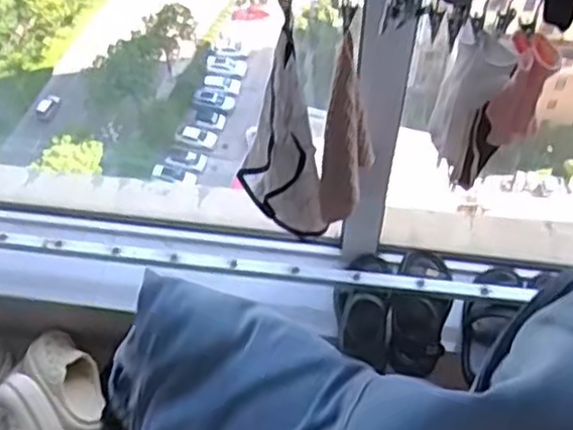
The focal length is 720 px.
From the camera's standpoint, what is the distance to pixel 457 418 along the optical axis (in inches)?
20.41

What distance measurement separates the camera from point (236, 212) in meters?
1.796

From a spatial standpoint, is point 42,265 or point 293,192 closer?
point 293,192

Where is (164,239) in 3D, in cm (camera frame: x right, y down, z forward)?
(-26.9, 5.5, 159.8)

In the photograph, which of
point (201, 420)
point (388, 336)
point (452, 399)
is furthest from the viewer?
point (388, 336)

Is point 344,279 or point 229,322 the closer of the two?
point 229,322

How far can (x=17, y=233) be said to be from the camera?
5.142ft

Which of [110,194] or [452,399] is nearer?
[452,399]

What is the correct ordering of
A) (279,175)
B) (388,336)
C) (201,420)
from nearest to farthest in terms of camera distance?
(201,420) < (279,175) < (388,336)

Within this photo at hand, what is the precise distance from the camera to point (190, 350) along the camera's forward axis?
2.043 ft

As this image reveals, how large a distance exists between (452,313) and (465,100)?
0.655 m

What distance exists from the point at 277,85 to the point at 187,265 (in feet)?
1.968

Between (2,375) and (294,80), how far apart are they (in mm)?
1060

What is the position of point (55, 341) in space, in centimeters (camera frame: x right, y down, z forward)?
(-51.9, 28.5, 162.3)

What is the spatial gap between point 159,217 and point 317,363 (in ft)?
4.058

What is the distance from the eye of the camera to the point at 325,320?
4.887 ft

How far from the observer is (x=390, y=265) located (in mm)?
1532

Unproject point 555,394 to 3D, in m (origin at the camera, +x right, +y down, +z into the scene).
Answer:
(0.188, 0.125, 0.510)

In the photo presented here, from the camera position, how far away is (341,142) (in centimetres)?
102.6

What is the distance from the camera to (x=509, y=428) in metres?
0.507

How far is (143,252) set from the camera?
4.954ft

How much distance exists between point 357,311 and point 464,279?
248mm

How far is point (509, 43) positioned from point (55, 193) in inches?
49.88
